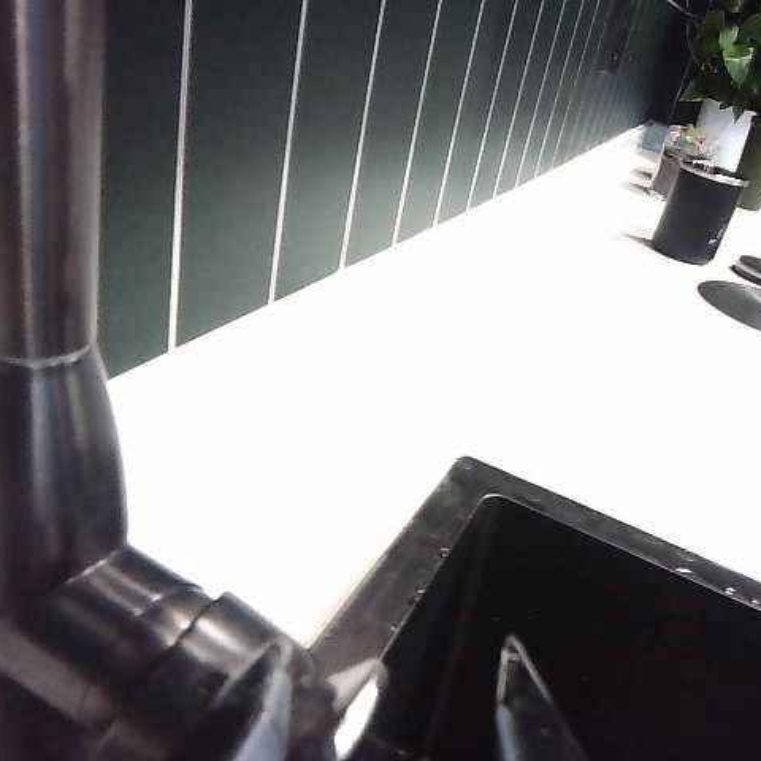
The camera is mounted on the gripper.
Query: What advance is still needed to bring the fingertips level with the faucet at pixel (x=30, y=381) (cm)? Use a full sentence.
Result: The axial distance from the jaws to the faucet at pixel (x=30, y=381) is 6.1 cm.
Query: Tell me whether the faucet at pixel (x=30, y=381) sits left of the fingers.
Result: yes
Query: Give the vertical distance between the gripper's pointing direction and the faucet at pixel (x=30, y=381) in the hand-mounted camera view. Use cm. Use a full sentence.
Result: For the arm to point straight at the faucet at pixel (x=30, y=381), its up/down shift in the gripper's own frame is 1.0 cm up.
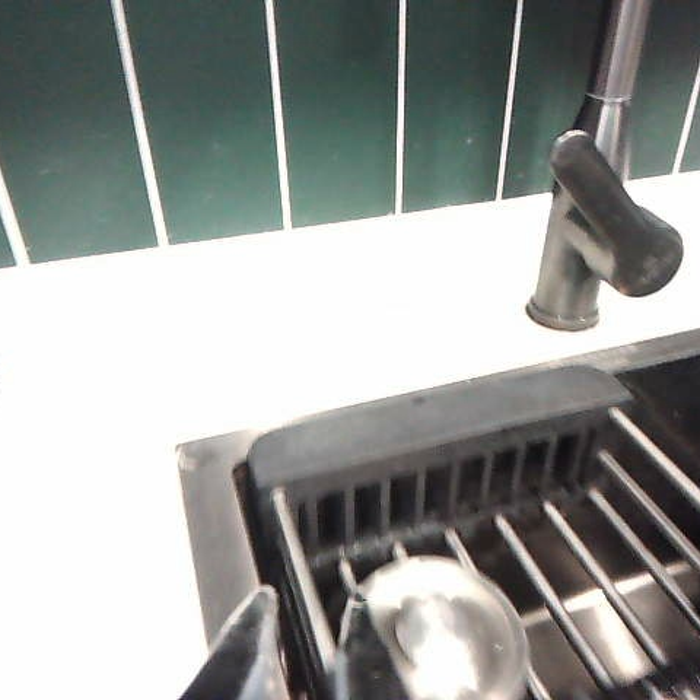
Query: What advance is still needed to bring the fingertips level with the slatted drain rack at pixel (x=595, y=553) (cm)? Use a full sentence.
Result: The axial distance from the jaws to the slatted drain rack at pixel (x=595, y=553) is 21.3 cm.
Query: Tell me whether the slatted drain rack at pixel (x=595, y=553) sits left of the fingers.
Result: no
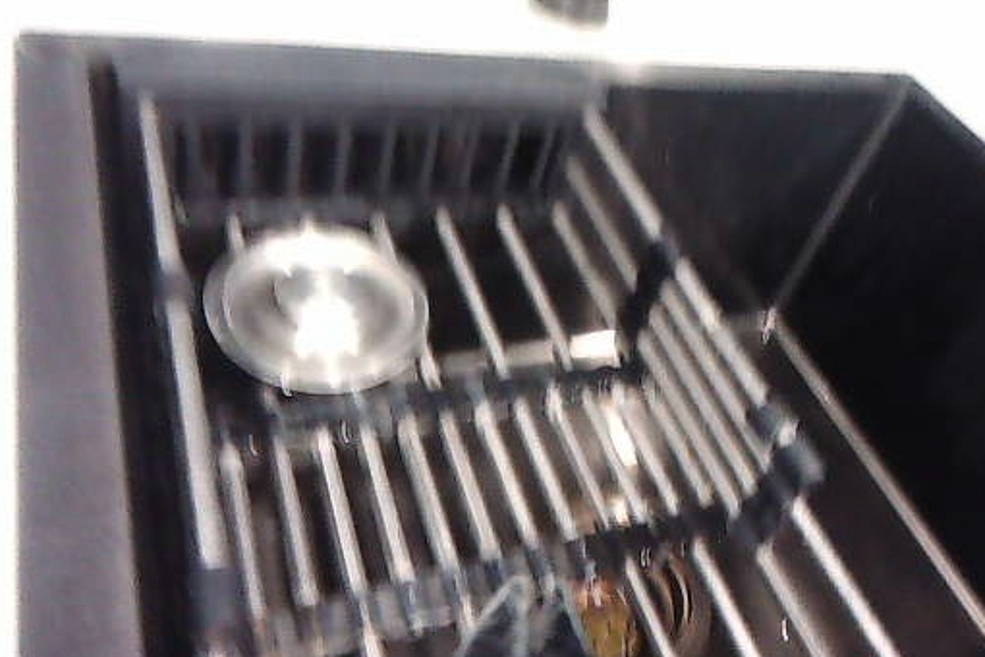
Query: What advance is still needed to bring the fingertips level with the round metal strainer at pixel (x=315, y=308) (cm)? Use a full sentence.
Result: The axial distance from the jaws to the round metal strainer at pixel (x=315, y=308) is 23.6 cm.
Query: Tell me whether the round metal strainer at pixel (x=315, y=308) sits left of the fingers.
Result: yes
